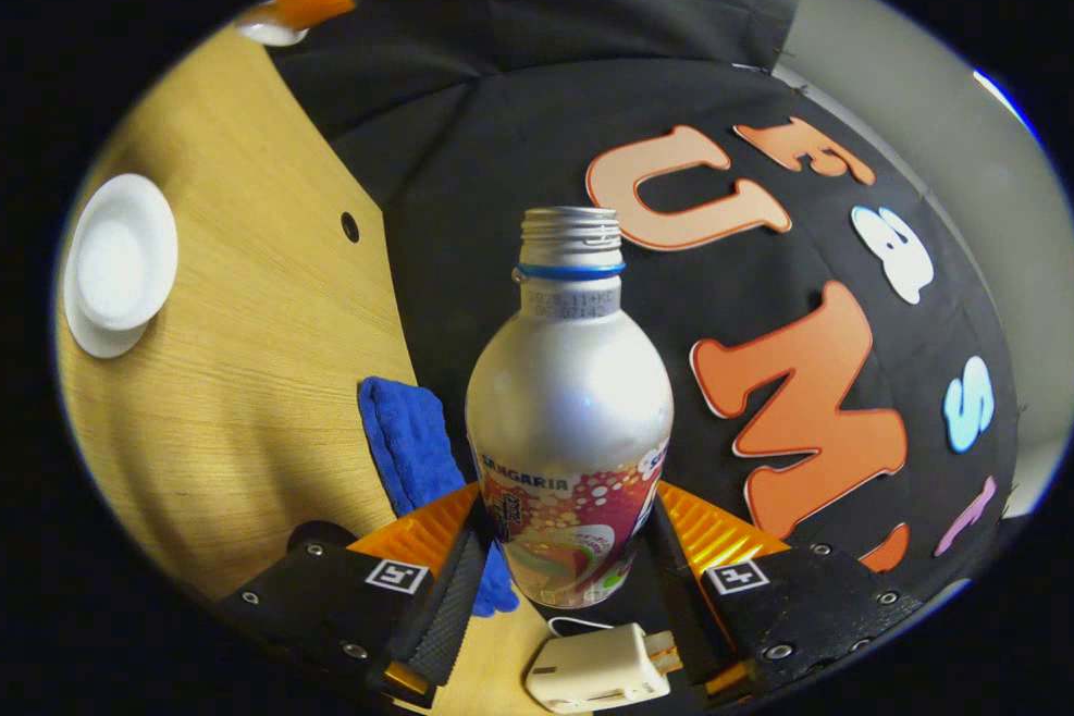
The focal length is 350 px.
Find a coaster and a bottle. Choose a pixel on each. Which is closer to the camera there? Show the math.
Coaster: at (318, 534), depth ~ 15.3 cm
Bottle: at (569, 400), depth ~ 8.2 cm
Compare the depths: 8.2 < 15.3
Closer: bottle
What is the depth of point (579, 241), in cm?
8.3
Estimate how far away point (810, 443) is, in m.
0.34
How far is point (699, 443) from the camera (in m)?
0.37
